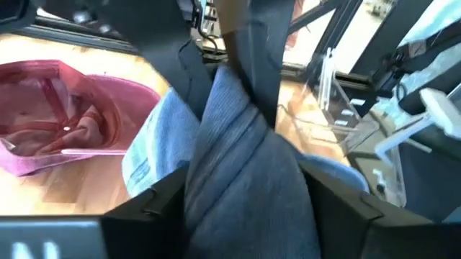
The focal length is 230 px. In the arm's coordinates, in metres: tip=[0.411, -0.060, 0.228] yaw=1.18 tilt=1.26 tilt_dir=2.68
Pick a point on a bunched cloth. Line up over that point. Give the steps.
Bunched cloth: at (241, 155)
Where the gripper would land: (253, 172)
Gap right in the picture ≈ -0.014 m
Gap up in the picture ≈ -0.020 m, after correcting for the viewing angle (in raw pixels, the point is above the landing spot)
Picture right, in the arm's axes = (cos(yaw), sin(yaw)) = (cos(1.18), sin(1.18)) = (0.381, 0.925)
Picture up, in the arm's axes = (-sin(yaw), cos(yaw)) = (-0.925, 0.381)
Move = gap right × picture right + gap up × picture up = -0.014 × (0.381, 0.925) + (-0.020) × (-0.925, 0.381) = (0.013, -0.021) m
Goal = tip + move = (0.411, -0.060) + (0.013, -0.021) = (0.424, -0.081) m
Distance to move = √(0.013² + (-0.021)²) = 0.025 m
Lined up before moving (within 0.02 m)? 0.025 ≥ 0.02, so no
